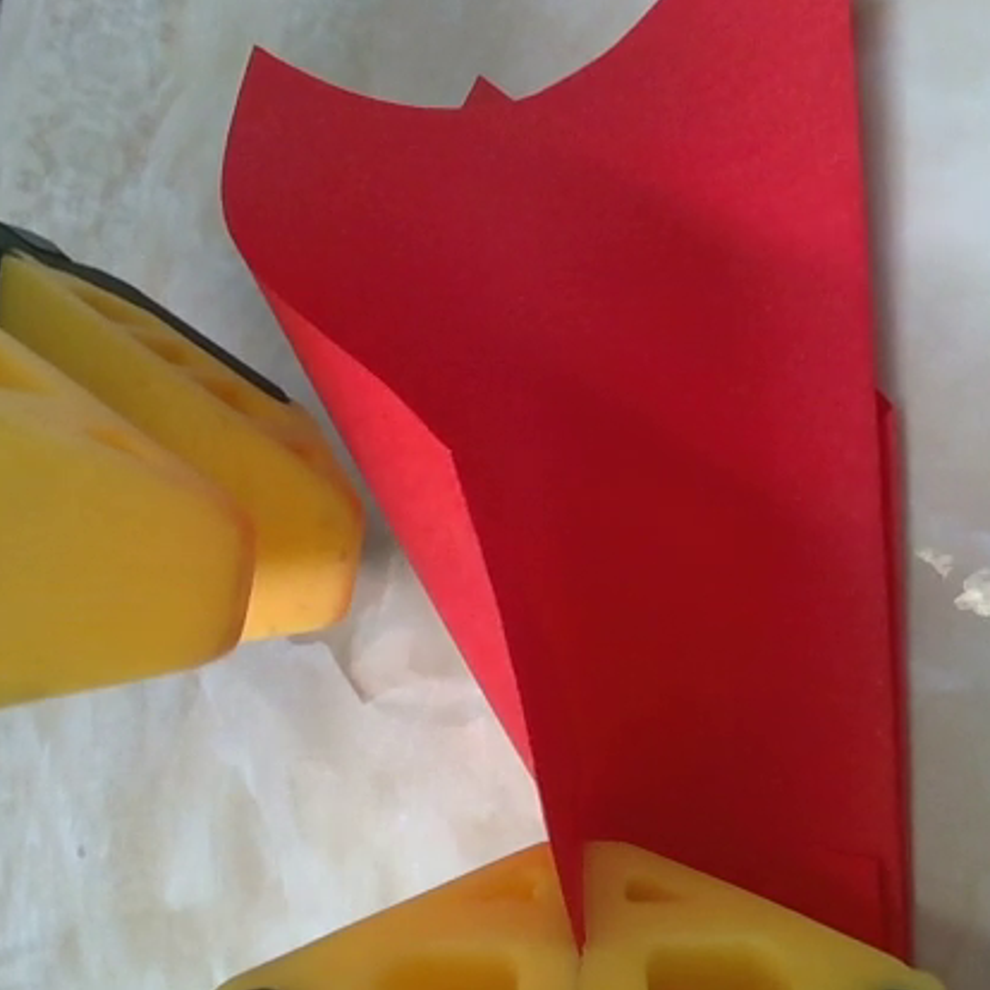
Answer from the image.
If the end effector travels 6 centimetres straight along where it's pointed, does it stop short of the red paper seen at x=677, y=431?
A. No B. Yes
A. No
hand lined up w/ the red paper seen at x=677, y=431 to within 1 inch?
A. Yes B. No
B. No
